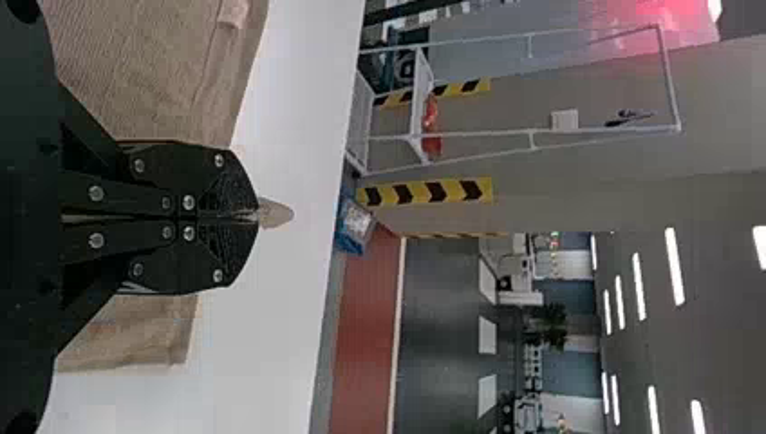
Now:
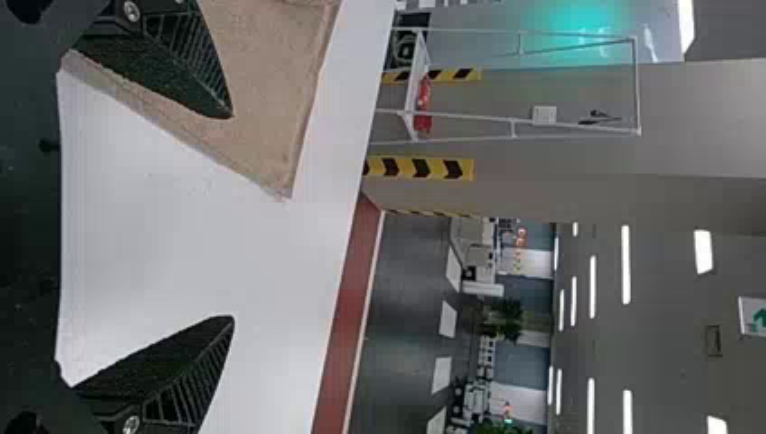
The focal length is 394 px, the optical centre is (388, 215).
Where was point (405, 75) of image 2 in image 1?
[409, 95]
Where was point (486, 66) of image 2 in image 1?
[495, 74]
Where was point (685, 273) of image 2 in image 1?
[746, 271]
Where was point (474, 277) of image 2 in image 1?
[510, 287]
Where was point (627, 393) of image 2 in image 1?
[696, 404]
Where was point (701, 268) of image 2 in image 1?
[764, 264]
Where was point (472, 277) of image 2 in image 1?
[508, 287]
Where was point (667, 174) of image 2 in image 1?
[717, 171]
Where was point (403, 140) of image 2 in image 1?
[413, 164]
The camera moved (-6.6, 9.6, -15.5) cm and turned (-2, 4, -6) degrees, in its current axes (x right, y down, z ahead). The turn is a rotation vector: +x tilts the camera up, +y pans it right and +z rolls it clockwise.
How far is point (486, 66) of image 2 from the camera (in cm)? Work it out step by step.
In image 1: (495, 74)
Lens distortion: small
Corrected for the turn = (495, 74) rotated by (2, -4, 6) degrees = (482, 71)
Parallax in y = 71 - 66 = 5 px, too small to triangulate
Depth ~ 241.3 cm
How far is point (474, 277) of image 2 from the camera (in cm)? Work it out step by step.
In image 1: (510, 287)
Lens distortion: small
Corrected for the turn = (510, 287) rotated by (2, -4, 6) degrees = (473, 282)
Parallax in y = 282 - 277 = 5 px, too small to triangulate
Depth ~ 919.1 cm
